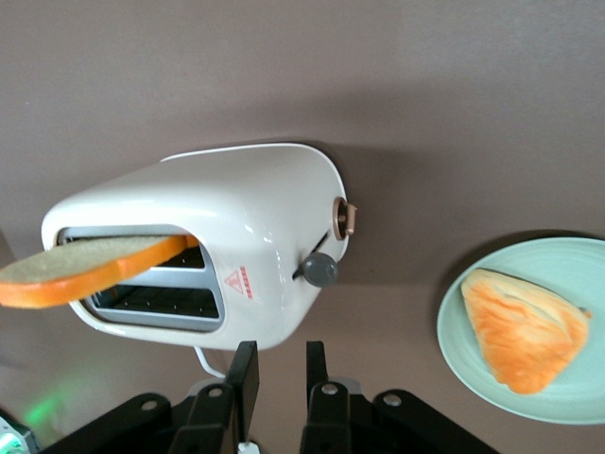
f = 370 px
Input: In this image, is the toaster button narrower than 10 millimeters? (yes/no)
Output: No.
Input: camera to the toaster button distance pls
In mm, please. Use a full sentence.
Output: The distance from the camera to the toaster button is 235 millimeters.
